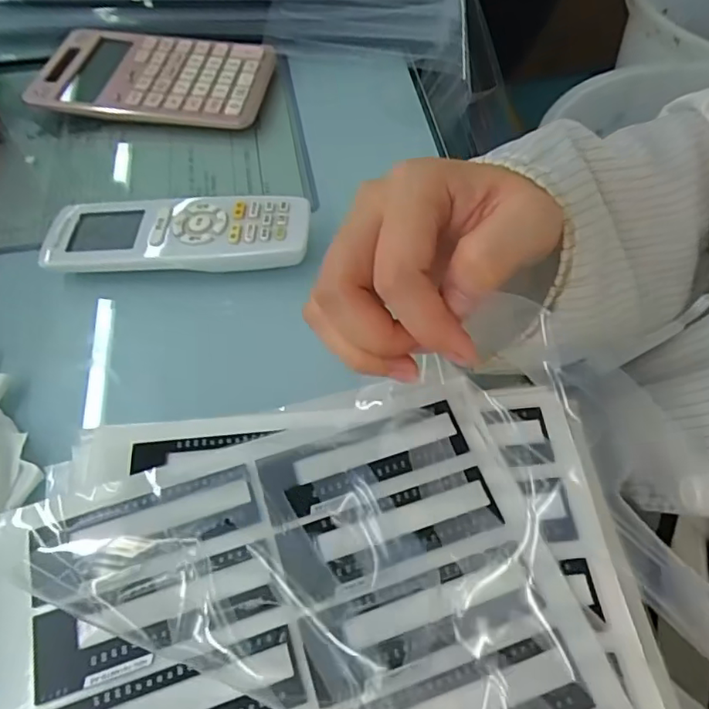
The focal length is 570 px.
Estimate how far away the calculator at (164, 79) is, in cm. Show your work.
Edge pixels: (41, 68), (266, 90)
True span: about 18.6 cm
Apparent span = sqrt((266 - 41)^2 + (90 - 68)^2) = 226 px
Depth = focal length * true span / apparent span = 570 * 18.6 / 226 = 46.9 cm
